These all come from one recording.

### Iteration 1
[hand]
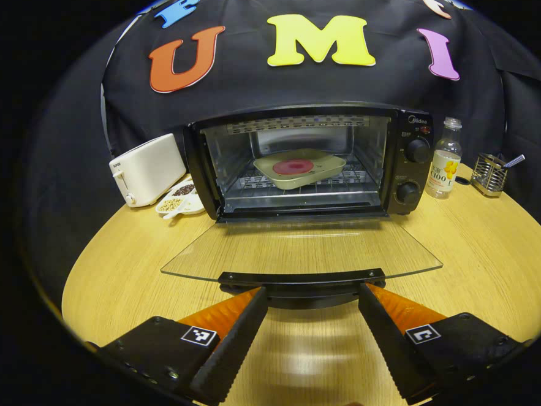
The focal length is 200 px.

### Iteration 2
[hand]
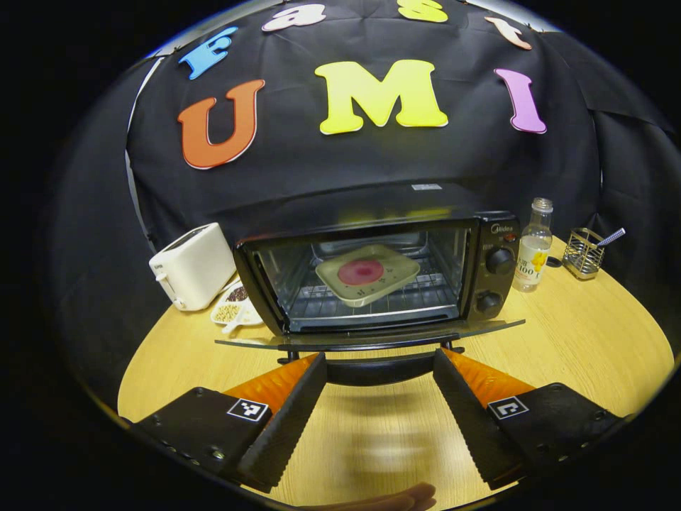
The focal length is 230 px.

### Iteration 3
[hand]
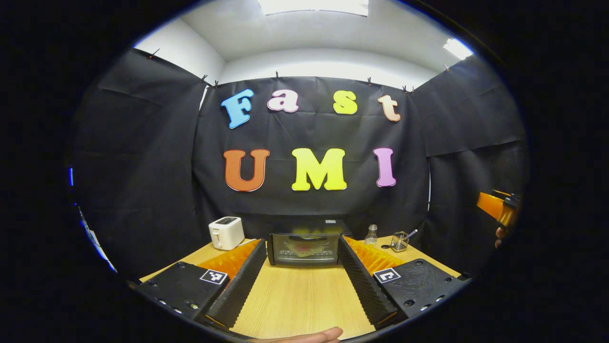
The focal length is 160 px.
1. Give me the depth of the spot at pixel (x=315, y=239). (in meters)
0.523
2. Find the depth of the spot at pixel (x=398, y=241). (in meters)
0.548
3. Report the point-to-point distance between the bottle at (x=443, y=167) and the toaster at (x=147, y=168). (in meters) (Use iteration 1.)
0.643
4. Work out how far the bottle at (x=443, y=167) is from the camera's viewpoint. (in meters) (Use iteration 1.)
0.246
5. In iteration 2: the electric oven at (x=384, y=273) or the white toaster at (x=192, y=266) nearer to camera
electric oven
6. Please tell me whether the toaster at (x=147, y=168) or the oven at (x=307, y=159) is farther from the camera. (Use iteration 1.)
toaster
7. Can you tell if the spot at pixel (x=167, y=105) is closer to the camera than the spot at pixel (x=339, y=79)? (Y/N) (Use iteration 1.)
N
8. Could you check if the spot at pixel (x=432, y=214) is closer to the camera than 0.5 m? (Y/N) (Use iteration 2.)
Y
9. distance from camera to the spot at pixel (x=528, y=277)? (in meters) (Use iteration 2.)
0.283
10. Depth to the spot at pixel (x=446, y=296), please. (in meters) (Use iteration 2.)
0.294
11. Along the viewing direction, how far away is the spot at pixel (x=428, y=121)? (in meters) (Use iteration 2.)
0.444
